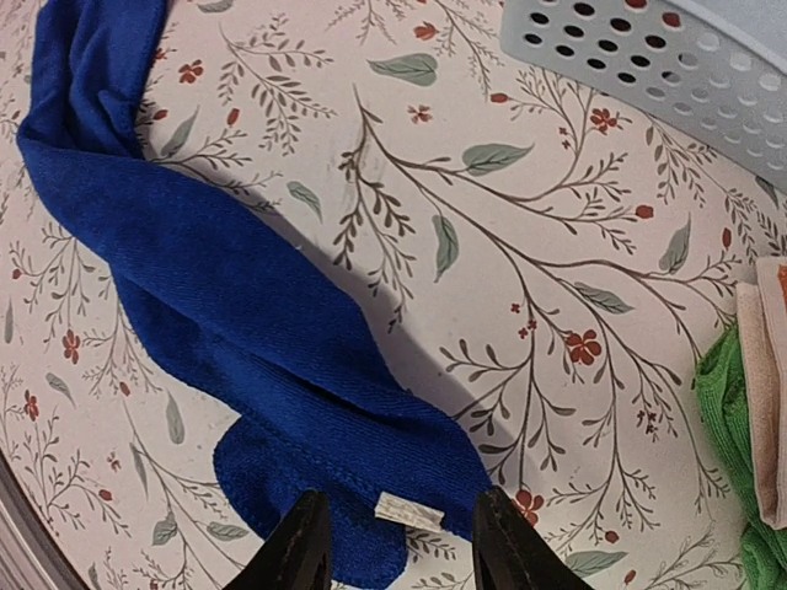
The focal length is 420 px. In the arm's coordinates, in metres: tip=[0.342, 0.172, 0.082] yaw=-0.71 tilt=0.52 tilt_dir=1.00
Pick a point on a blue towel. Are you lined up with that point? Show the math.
Blue towel: at (230, 310)
Where the gripper would land: (410, 455)
Gap right in the picture: about -0.065 m
Gap up in the picture: about 0.051 m
Picture right, in the arm's axes = (cos(yaw), sin(yaw)) = (cos(-0.71), sin(-0.71)) = (0.758, -0.652)
Picture up, in the arm's axes = (-sin(yaw), cos(yaw)) = (0.652, 0.758)
Move = gap right * picture right + gap up * picture up = -0.065 * (0.758, -0.652) + 0.051 * (0.652, 0.758) = (-0.016, 0.081) m
New position = tip + move = (0.342, 0.172) + (-0.016, 0.081) = (0.326, 0.253) m
Length of the move = sqrt((-0.016)^2 + 0.081^2) = 0.083 m
Lined up (within 0.02 m)? 0.083 >= 0.02, so no
